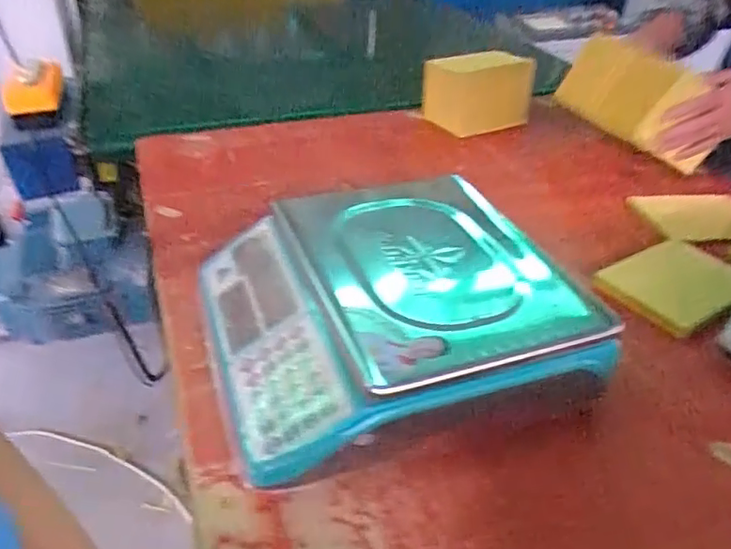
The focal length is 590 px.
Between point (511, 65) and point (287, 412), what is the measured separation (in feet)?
3.028

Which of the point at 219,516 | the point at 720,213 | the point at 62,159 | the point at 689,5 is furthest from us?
the point at 689,5

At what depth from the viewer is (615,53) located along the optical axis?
3.408 feet

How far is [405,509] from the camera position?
1.488 ft

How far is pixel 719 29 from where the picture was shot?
1153mm

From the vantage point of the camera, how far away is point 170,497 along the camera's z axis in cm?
138.9

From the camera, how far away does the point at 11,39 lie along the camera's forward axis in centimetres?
132.7

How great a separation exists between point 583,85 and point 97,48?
55.58 inches

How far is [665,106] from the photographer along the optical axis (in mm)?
860

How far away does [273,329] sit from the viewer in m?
0.524

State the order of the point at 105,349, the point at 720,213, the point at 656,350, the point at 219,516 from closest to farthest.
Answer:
the point at 219,516 → the point at 656,350 → the point at 720,213 → the point at 105,349

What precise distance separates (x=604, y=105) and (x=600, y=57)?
0.092m

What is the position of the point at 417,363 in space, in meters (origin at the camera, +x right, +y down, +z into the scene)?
(0.039, 0.067, 0.444)

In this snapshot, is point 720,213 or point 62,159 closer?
point 720,213

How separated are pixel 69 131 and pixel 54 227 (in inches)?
23.96

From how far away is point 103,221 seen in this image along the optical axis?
1.425 meters

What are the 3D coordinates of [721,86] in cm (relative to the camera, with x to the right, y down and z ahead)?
(51.6, -27.2, 85.0)

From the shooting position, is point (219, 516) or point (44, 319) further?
point (44, 319)

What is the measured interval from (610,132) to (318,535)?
965 mm

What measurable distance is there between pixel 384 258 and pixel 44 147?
2.233ft

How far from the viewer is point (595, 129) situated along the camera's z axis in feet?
3.604

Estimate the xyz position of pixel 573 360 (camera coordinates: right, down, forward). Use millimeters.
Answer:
(171, 71, 482)

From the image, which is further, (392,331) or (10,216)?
(10,216)
